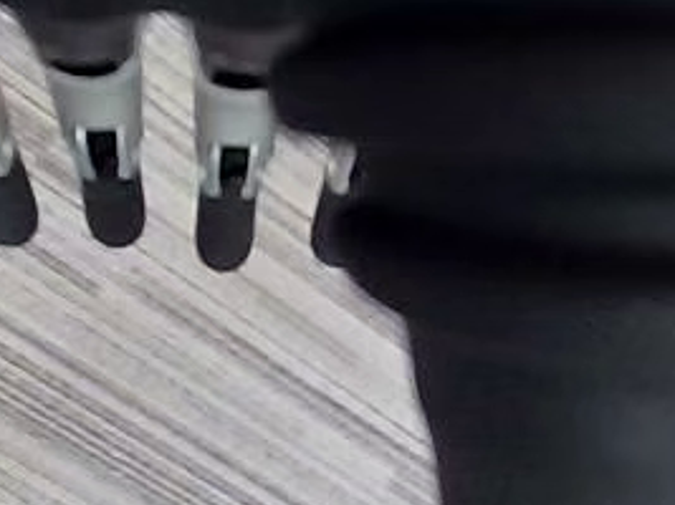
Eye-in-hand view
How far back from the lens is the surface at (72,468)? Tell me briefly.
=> Close to 50 centimetres.
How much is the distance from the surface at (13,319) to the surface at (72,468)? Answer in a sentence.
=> They're about 11 centimetres apart.
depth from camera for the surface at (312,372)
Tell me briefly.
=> Roughly 63 centimetres.
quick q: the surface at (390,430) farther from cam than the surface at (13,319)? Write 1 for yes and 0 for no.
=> 1
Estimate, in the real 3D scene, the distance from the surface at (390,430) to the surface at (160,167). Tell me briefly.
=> About 29 centimetres, straight-line.
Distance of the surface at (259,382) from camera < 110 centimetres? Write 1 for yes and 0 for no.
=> 1
